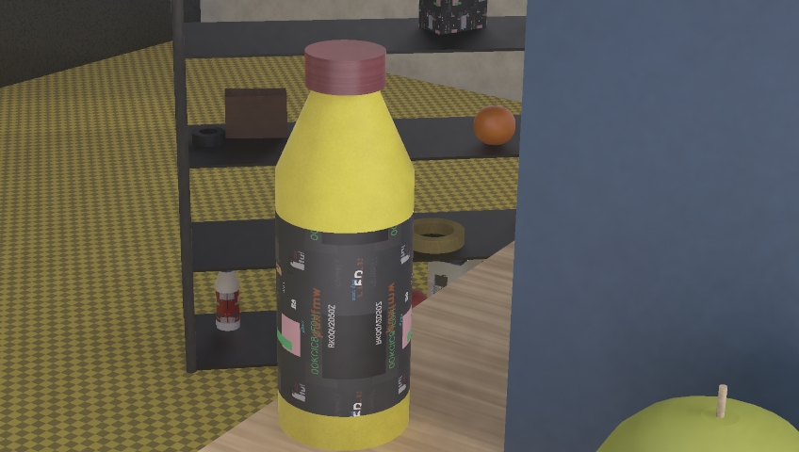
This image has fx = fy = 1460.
The distance between the camera and the bottle at [344, 257] comes out to 21.2 inches.
Seen from the camera, point [654, 230] lies at a depth of 20.0 inches.
The estimated depth of point [610, 9] from the camera is 19.2 inches.
The distance between the lens and point [359, 410] is 22.1 inches.
Looking through the camera, point [371, 283] is about 21.4 inches away.
The distance separating the bottle at [344, 257] and point [202, 328] is roughly 87.3 inches.
The distance between the camera and point [741, 326] comes out to 19.8 inches.
The camera sees point [202, 328] at a depth of 107.1 inches.
